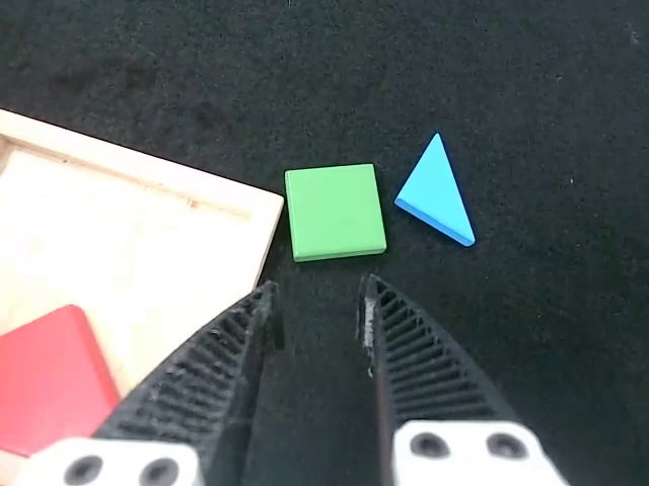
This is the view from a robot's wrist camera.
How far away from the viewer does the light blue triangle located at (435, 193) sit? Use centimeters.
18.1
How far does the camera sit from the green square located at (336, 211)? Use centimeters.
17.6
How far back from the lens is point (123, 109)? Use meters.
0.194
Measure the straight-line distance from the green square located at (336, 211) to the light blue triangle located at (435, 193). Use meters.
0.040
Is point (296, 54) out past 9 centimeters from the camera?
Yes
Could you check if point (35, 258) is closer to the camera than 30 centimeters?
Yes
